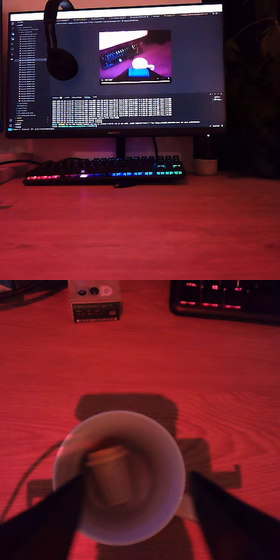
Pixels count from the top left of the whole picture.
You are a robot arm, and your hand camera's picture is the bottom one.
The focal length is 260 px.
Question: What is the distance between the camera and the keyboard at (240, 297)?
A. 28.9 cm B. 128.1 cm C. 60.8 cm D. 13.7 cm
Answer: A

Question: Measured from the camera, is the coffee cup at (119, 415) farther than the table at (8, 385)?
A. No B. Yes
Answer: A

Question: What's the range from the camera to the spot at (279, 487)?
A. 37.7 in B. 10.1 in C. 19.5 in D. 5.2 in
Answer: B

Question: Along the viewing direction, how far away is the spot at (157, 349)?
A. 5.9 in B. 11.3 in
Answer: B

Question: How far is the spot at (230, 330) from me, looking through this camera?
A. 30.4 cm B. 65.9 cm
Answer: A

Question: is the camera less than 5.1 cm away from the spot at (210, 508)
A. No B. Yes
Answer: A

